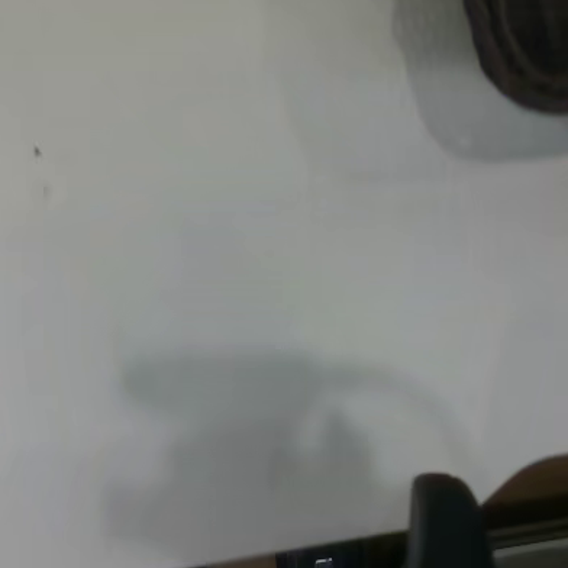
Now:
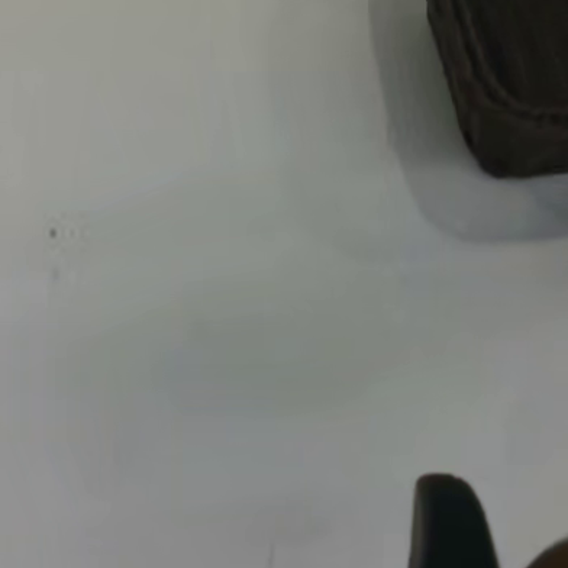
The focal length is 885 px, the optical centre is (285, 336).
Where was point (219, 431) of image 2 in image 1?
[224, 366]
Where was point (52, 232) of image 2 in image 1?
[36, 151]
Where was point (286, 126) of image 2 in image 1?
[283, 18]
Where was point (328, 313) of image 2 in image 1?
[327, 244]
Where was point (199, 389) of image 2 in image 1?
[202, 324]
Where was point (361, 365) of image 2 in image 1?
[359, 299]
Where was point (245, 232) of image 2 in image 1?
[242, 151]
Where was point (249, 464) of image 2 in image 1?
[253, 398]
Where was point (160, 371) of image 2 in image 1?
[163, 307]
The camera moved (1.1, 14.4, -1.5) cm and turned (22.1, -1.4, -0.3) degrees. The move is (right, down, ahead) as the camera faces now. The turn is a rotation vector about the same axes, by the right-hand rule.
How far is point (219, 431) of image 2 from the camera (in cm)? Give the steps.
Match in image 1: (224, 366)
Lens distortion: small
Without the rotation = (224, 366) rotated by (-22.1, 1.4, 0.3) degrees = (240, 730)
Parallax in y = 730 - 431 = 299 px
Pixels from centre = 730 - 336 = 394 px
Depth = (focal length * move down - pixels from centre * move ahead) / parallax = (885 * 14.4 - 394 * (-1.5)) / 299 = (12744 - (-591)) / 299 = 13335 / 299 = 44.6 cm
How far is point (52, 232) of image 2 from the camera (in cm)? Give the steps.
Match in image 1: (36, 151)
Lens distortion: small
Without the rotation = (36, 151) rotated by (-22.1, 1.4, 0.3) degrees = (61, 496)
Parallax in y = 496 - 232 = 264 px
Pixels from centre = 496 - 336 = 160 px
Depth = (focal length * move down - pixels from centre * move ahead) / parallax = (885 * 14.4 - 160 * (-1.5)) / 264 = (12744 - (-240)) / 264 = 12984 / 264 = 49.2 cm
